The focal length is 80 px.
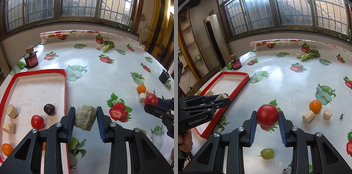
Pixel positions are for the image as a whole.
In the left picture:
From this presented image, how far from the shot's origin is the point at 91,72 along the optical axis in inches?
11.78

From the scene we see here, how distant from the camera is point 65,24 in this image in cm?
95.4

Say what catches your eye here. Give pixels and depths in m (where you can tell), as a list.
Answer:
- barred windows (76, 9)
- glossy table (103, 74): 0.295 m

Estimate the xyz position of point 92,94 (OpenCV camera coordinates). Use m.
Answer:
(0.016, 0.021, 0.235)

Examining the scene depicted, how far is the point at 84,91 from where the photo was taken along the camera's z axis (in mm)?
239

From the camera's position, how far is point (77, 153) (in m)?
0.129

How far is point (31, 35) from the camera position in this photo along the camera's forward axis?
3.202 feet

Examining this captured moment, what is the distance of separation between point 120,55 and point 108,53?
7.3 centimetres

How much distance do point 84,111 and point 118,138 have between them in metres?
0.058

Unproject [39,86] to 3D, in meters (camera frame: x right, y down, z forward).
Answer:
(-0.150, -0.002, 0.229)

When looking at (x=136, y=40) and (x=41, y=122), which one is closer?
(x=41, y=122)

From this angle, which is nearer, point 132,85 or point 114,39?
point 132,85

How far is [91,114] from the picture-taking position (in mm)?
106

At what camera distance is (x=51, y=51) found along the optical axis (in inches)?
15.37

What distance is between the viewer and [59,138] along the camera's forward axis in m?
0.066

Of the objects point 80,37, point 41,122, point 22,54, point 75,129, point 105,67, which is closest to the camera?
point 41,122

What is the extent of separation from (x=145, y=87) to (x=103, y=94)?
0.529ft

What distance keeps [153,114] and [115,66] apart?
27.5 cm
